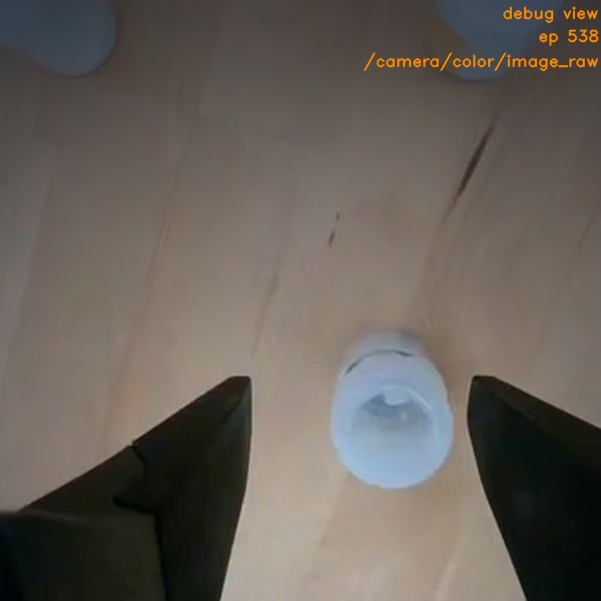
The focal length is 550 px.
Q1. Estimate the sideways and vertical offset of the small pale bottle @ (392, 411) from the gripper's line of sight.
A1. Right by 1.2 centimeters, then down by 1.7 centimeters.

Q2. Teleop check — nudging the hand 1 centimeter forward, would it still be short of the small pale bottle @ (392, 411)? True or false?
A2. True.

